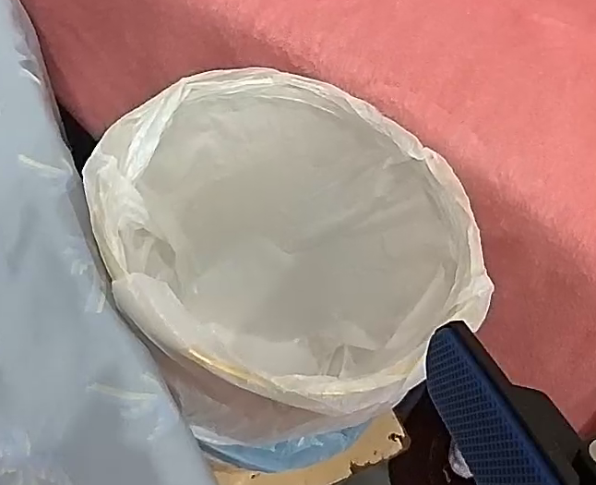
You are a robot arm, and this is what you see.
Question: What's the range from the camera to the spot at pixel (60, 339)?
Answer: Approx. 26.8 cm.

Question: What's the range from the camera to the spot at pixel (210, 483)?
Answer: Approx. 25.2 cm.

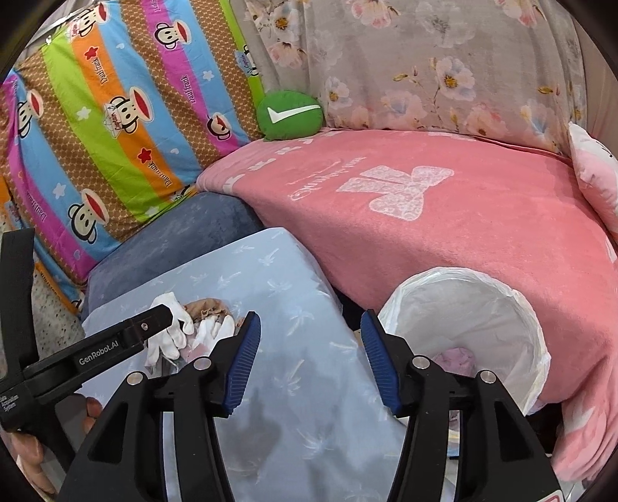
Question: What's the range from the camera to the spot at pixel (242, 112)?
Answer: Approx. 103.2 cm.

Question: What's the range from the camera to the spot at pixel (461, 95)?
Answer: Approx. 57.4 cm.

